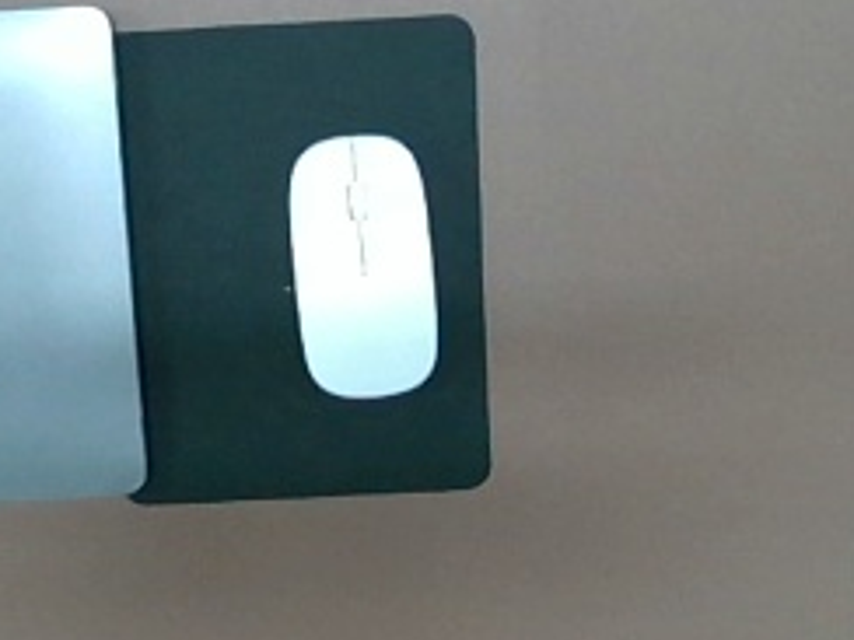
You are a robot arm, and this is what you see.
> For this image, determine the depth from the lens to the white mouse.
The white mouse has a depth from the camera of 58.7 centimetres.
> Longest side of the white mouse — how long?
The true length of the white mouse, not its pixel size, is 11.4 centimetres.
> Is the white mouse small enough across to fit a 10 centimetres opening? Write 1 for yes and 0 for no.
1
